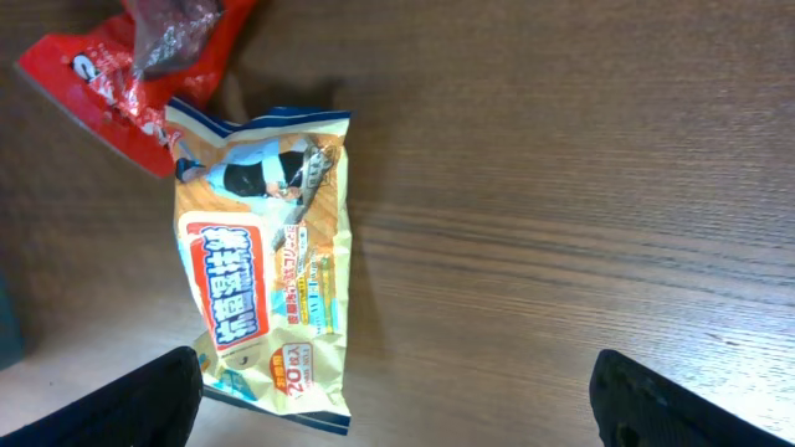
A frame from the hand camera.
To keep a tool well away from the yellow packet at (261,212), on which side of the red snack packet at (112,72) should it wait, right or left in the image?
left
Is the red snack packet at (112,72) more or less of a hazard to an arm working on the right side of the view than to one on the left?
less
